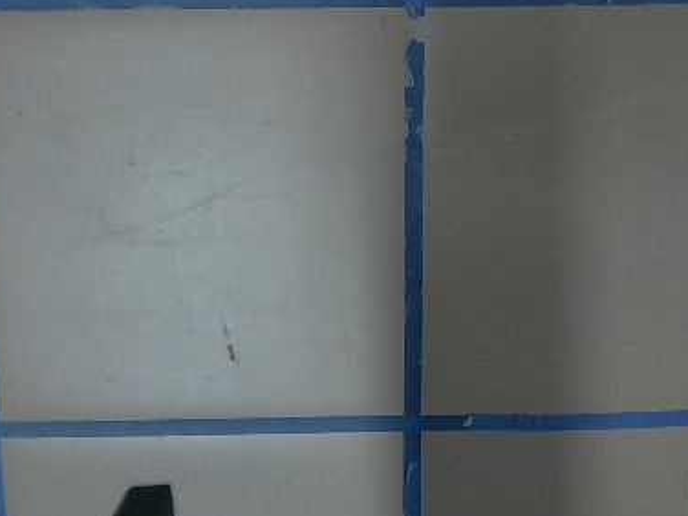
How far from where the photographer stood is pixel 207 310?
478 mm

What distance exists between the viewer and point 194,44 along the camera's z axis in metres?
0.438

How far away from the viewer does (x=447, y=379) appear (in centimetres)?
48.8

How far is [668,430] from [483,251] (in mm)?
155

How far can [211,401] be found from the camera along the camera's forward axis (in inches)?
19.39

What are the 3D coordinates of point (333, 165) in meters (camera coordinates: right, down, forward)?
(-0.005, -0.050, 0.455)

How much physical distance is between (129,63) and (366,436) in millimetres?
247

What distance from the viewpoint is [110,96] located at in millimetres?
446

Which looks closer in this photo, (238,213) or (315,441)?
(238,213)

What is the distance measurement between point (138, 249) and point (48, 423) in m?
0.117

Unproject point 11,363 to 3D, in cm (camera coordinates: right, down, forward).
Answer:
(-18.6, 5.9, 48.7)

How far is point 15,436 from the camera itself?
1.637ft

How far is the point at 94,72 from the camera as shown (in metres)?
0.442

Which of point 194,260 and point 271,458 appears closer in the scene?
point 194,260

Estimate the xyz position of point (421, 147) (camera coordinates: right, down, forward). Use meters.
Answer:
(0.042, -0.060, 0.452)

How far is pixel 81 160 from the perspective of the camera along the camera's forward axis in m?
0.455

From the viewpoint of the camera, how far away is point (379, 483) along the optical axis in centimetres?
50.6

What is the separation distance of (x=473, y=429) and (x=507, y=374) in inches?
1.52

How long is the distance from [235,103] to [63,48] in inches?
3.67

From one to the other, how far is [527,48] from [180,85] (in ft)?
0.605

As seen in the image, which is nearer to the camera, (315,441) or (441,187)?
(441,187)
